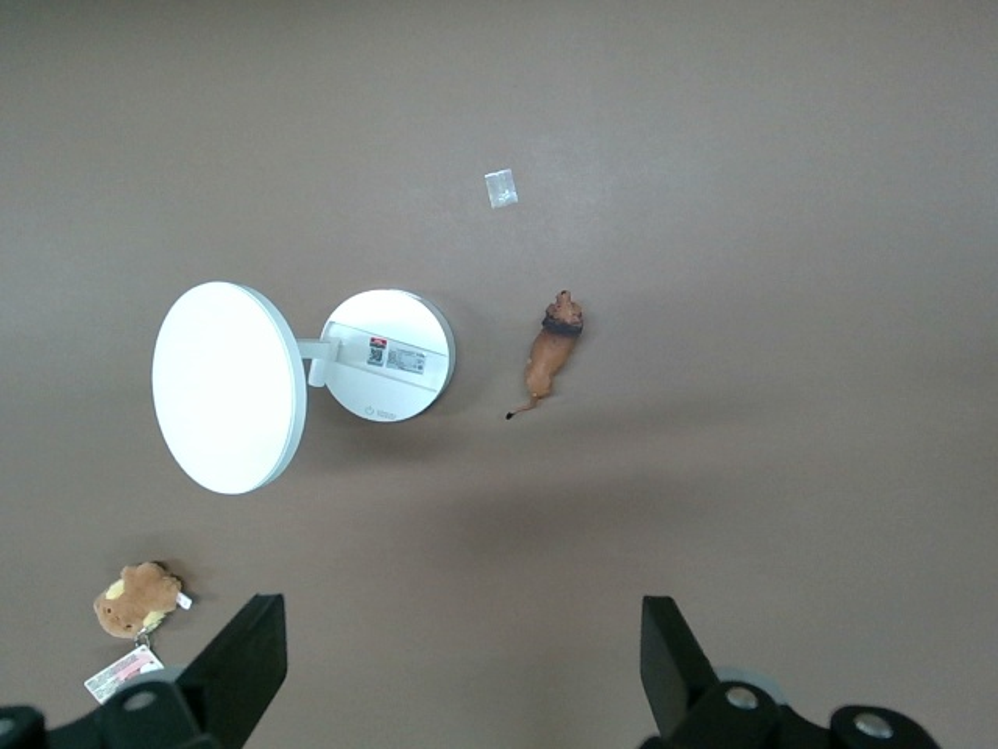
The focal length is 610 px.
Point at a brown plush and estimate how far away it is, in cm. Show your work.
Position in the image: (133, 607)
Endpoints: (106, 631), (166, 571)
Size in pixels = √((166 - 106)² + (631 - 571)²) = 85 px
True size ≈ 8.2 cm
Distance = focal length × true size / size in pixels = 610 × 8.2 / 85 = 58.8 cm
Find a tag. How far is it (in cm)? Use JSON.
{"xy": [130, 663], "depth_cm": 63.4}
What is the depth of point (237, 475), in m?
0.341
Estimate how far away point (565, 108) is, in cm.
52.2
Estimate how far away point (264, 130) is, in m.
0.546
